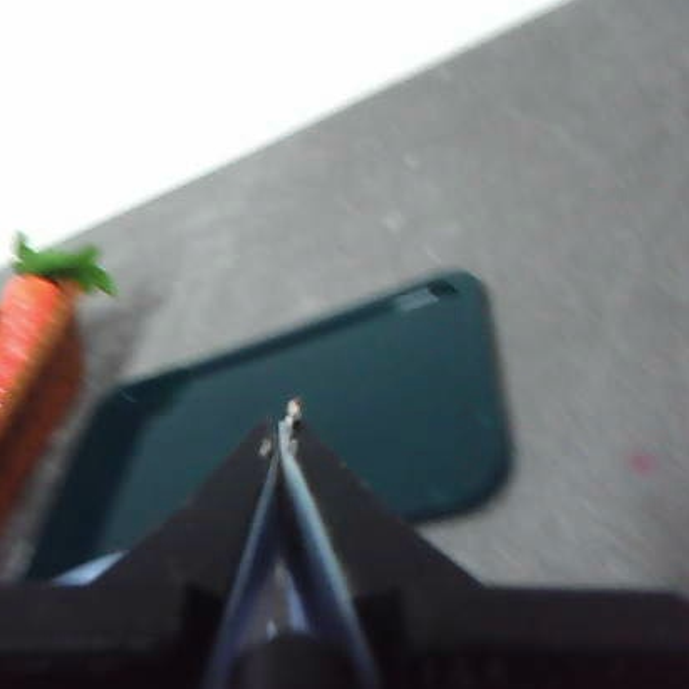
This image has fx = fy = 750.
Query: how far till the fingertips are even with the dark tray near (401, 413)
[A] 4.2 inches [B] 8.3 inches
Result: B
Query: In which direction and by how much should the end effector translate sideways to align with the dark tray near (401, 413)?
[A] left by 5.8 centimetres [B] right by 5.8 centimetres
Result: B
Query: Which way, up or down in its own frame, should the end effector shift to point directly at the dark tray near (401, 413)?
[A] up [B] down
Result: B
